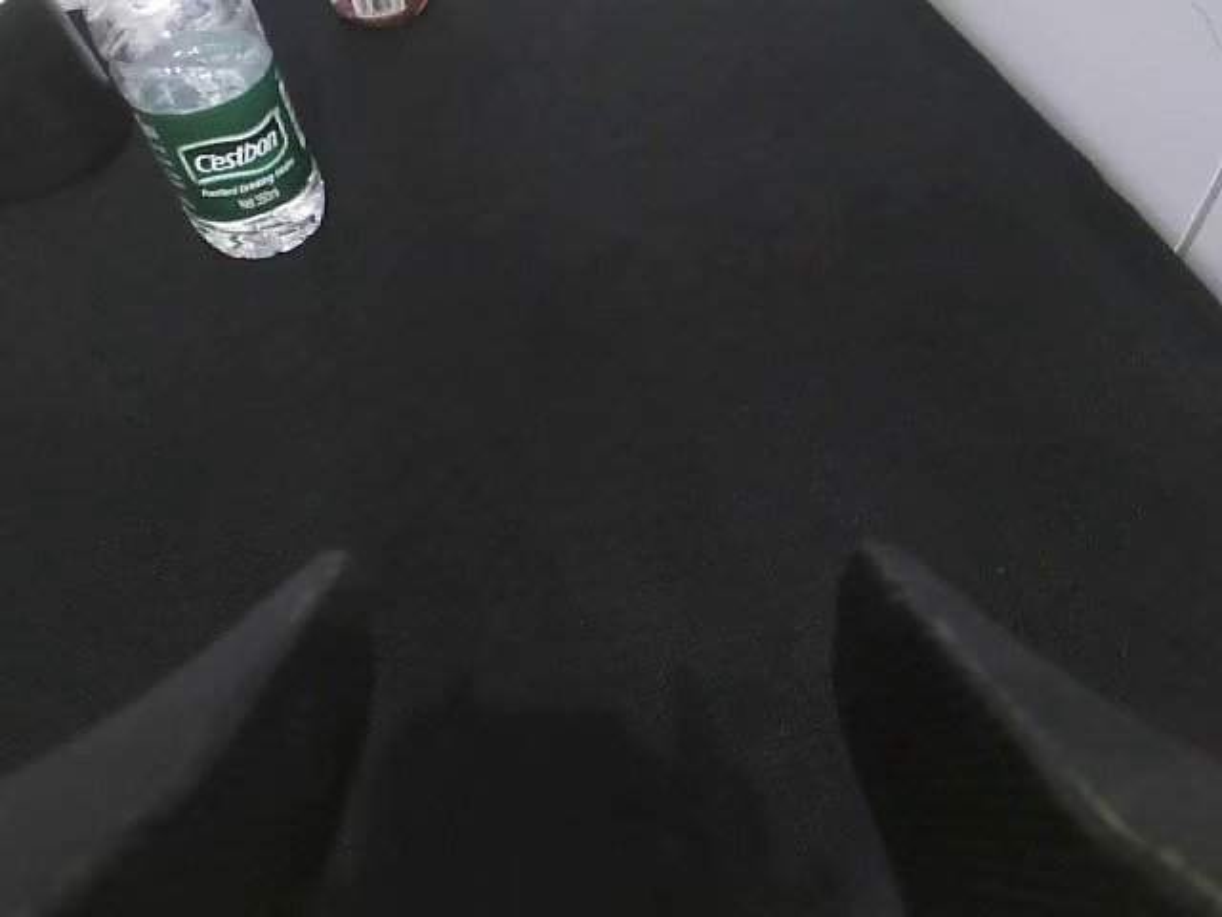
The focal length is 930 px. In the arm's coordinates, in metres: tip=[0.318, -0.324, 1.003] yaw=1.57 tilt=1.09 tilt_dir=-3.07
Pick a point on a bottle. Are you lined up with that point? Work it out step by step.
Bottle: pixel (193, 67)
Where the gripper would land if lowered vertically: (685, 901)
Error right in the image ≈ -0.151 m
Error up in the image ≈ 0.255 m
Image right, in the arm's axes = (cos(yaw), sin(yaw)) = (cos(1.57), sin(1.57)) = (0.001, 1.000)
Image up, in the arm's axes = (-sin(yaw), cos(yaw)) = (-1.000, 0.001)
Move = error right × image right + error up × image up = -0.151 × (0.001, 1.000) + 0.255 × (-1.000, 0.001) = (-0.255, -0.151) m
Goal = tip + move = (0.318, -0.324) + (-0.255, -0.151) = (0.063, -0.475) m
Length of the move = √((-0.255)² + (-0.151)²) = 0.296 m
Lined up (within 0.02 m)? 0.296 ≥ 0.02, so no
